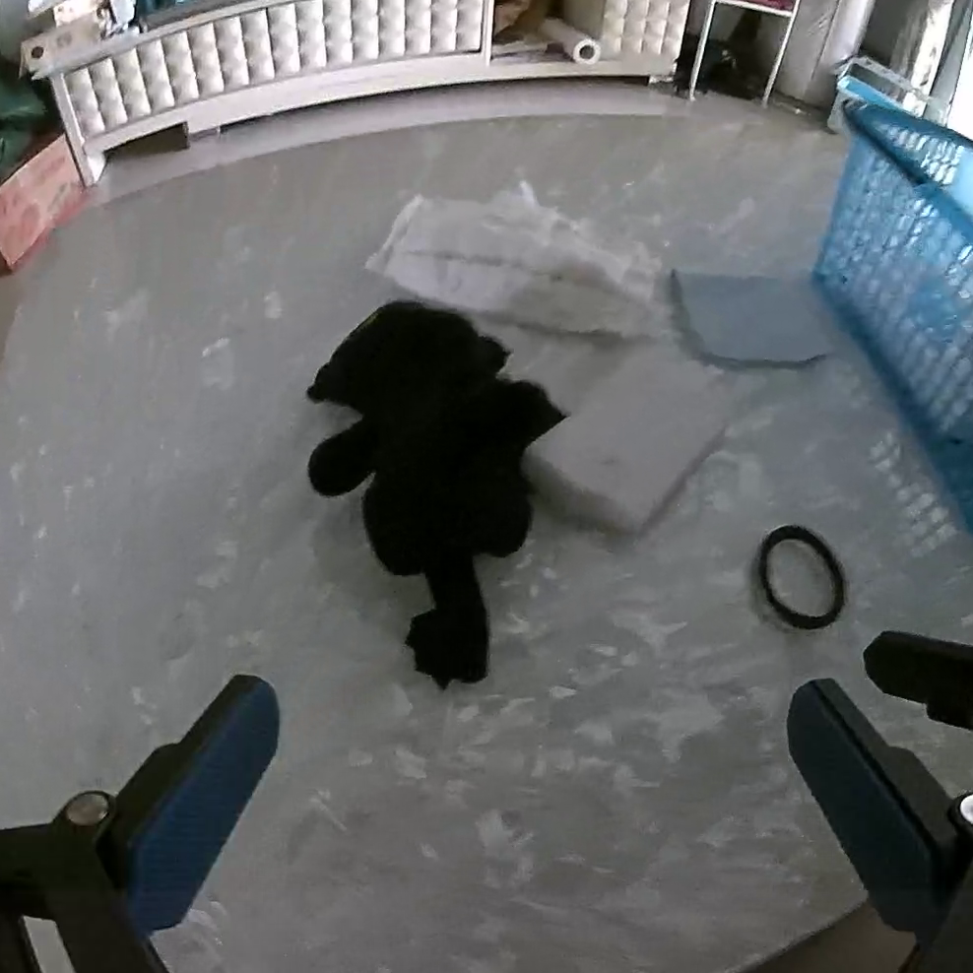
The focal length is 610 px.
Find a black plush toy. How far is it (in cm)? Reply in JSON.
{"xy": [437, 454], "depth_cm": 22.1}
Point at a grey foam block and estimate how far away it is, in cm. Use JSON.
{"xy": [644, 444], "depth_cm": 26.0}
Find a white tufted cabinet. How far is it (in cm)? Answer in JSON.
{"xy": [363, 55], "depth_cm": 118.4}
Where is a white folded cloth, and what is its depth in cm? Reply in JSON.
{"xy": [521, 262], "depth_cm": 31.4}
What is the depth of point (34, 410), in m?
0.266
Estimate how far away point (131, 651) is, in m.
0.211
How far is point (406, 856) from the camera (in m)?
0.186
